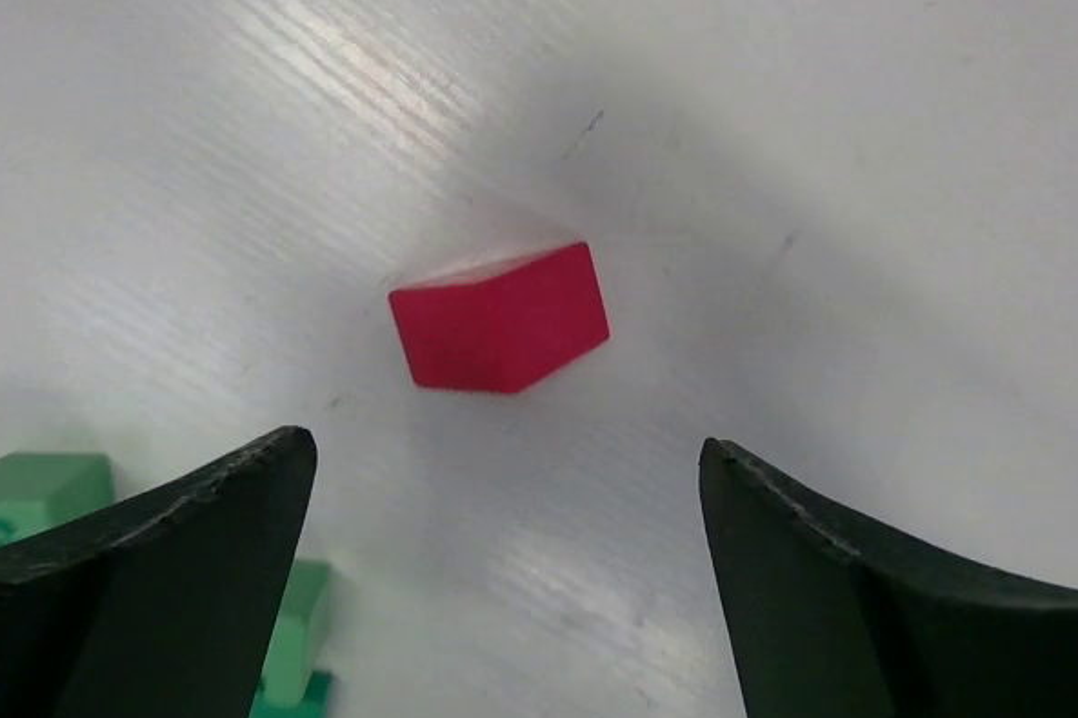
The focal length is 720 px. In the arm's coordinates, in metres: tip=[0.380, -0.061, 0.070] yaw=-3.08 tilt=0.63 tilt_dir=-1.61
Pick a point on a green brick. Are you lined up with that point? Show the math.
Green brick: pixel (24, 495)
Going straight down, the gripper lands at: (498, 406)
Offset right in the image ≈ -0.123 m
Offset up in the image ≈ -0.023 m
Image right, in the arm's axes = (cos(yaw), sin(yaw)) = (cos(-3.08), sin(-3.08)) = (-0.998, -0.062)
Image up, in the arm's axes = (-sin(yaw), cos(yaw)) = (0.062, -0.998)
Move = offset right · image right + offset up · image up = -0.123 · (-0.998, -0.062) + (-0.023) · (0.062, -0.998) = (0.121, 0.031) m
Target = tip + move = (0.380, -0.061) + (0.121, 0.031) = (0.501, -0.030) m
Distance to move = √(0.121² + 0.031²) = 0.125 m
Lined up (within 0.02 m)? 0.125 ≥ 0.02, so no
